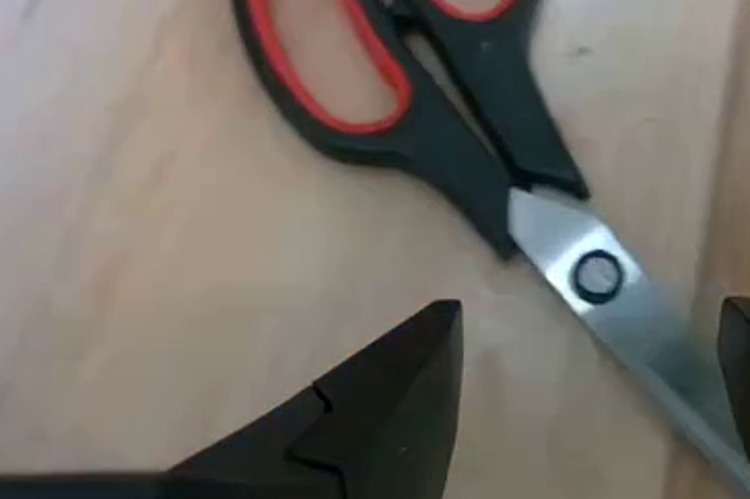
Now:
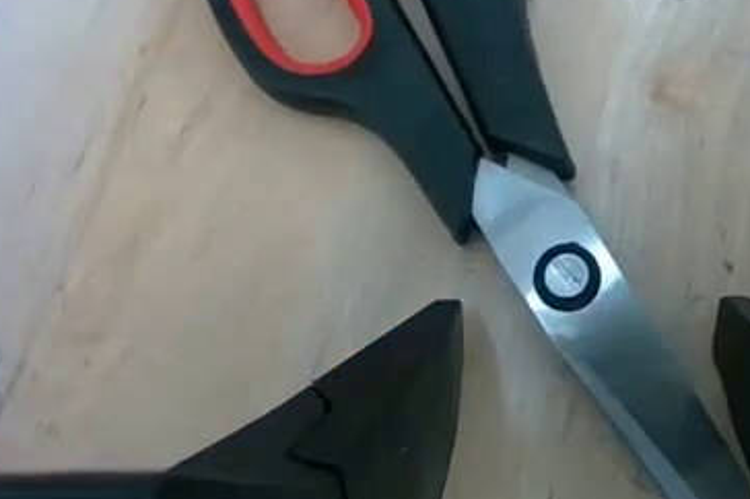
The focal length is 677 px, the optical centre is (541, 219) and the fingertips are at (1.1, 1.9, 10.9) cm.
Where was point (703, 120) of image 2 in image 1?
[597, 153]
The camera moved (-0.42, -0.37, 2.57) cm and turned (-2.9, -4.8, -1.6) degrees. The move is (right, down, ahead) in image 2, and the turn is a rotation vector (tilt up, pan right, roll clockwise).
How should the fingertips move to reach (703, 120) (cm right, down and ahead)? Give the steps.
Match in image 1: (597, 153)
Lens distortion: small
Corrected for the turn = (597, 153) rotated by (2.9, 4.8, 1.6) degrees = (658, 120)
Shift in x = 658 - 703 = -45 px
Pixels from centre = 658 - 541 = 117 px
Depth = (focal length * move right - pixels from centre * move ahead) / shift = (677 * (-0.42) - 117 * 2.57) / (-45) = (-284.34 - 300.69) / (-45) = -585.03 / (-45) = 13.0 cm
Right of the camera = (x - centre x) * depth / focal length = (703 - 541) * 13.0 / 677 = 3.1 cm
Down from the camera = (y - centre y) * depth / focal length = (120 - 219) * 13.0 / 677 = -1.9 cm
From the fingertips = (right, down, depth) - fingertips = (3.1, -1.9, 13.0) - (1.1, 1.9, 10.9) = (2.0, -3.8, 2.1) cm
Between the fingers? no
